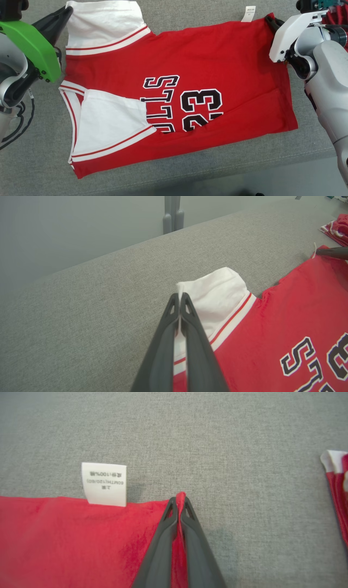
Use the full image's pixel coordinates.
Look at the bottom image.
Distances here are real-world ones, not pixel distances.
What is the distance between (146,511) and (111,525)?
2.8 cm

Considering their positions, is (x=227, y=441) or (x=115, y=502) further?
(x=227, y=441)

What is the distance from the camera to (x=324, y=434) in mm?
122

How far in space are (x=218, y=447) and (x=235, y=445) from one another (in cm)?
1.6

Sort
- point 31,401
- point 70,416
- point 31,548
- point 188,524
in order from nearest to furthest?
point 188,524 → point 31,548 → point 70,416 → point 31,401

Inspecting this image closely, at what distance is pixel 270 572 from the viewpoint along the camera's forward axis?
0.293ft

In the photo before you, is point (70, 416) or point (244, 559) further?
point (70, 416)

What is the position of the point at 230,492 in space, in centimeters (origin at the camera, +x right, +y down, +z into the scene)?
(4.5, 0.3, 10.9)

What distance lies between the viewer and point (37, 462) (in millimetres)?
136

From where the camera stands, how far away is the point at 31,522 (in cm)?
10.6

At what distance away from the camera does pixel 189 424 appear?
0.14m

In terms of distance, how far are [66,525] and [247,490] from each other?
14.4cm

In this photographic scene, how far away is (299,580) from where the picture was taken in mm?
86

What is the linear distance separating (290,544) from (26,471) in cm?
24.9

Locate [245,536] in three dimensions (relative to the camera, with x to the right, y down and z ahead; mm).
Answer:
(52, 34, 97)

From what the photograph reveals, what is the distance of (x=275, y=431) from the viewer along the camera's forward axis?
0.13 metres

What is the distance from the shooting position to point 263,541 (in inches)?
3.76
